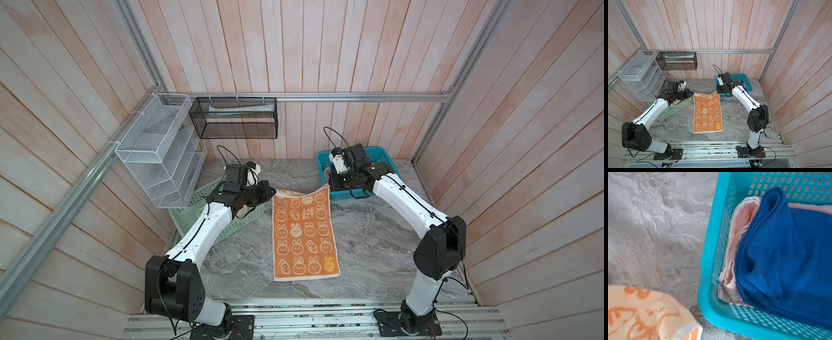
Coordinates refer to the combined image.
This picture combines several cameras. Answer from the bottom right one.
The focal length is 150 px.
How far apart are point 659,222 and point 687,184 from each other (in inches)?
4.02

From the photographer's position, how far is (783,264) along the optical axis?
282 millimetres

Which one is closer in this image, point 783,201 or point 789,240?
point 783,201

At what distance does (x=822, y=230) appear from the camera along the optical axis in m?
0.298

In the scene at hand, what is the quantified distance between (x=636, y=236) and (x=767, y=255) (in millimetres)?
264

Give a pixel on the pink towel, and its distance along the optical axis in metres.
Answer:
[741, 224], 0.274 metres

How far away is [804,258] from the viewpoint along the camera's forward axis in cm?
28.7

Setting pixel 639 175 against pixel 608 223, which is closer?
pixel 608 223

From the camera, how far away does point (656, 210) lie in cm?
33.1

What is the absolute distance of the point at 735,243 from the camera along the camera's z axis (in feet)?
0.875

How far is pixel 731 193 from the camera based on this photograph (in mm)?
263

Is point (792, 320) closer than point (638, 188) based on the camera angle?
Yes

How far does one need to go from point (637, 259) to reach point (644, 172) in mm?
211

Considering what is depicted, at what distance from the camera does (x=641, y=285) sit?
0.929 feet

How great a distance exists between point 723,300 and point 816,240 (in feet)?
0.548

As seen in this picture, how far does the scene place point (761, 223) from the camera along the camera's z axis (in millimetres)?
266

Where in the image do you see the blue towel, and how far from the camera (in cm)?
(816, 266), 28.5 cm

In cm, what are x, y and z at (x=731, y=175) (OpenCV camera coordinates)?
(1.1, -10.7, 24.1)

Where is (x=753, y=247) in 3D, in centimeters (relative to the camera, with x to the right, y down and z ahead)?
(4.7, -1.2, 26.7)
